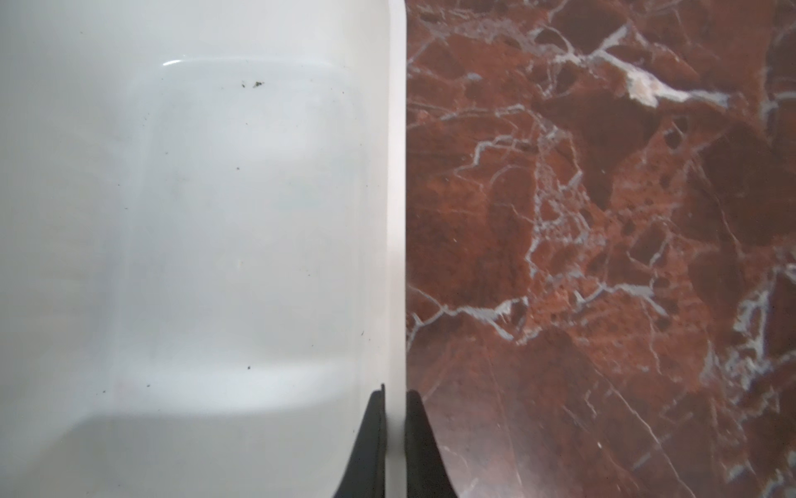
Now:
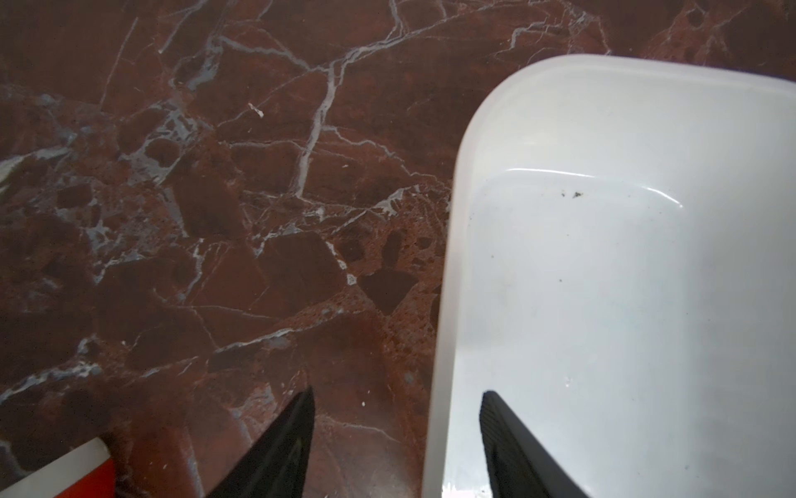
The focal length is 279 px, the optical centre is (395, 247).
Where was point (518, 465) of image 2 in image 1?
on the gripper
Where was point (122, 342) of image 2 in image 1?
out of view
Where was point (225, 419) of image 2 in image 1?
out of view
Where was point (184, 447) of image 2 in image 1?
out of view
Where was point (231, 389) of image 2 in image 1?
out of view
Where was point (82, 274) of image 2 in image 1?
out of view
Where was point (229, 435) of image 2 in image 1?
out of view
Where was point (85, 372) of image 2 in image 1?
out of view
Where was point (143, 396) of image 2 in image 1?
out of view
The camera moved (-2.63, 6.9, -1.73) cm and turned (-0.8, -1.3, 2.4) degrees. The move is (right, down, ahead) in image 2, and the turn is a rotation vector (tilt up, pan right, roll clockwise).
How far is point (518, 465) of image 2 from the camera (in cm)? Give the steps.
In image 1: it moves with the camera, so can't triangulate
Estimated depth ≈ 6.3 cm
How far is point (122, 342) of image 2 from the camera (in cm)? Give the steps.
In image 1: out of view, so can't triangulate
Estimated depth ≈ 15.1 cm
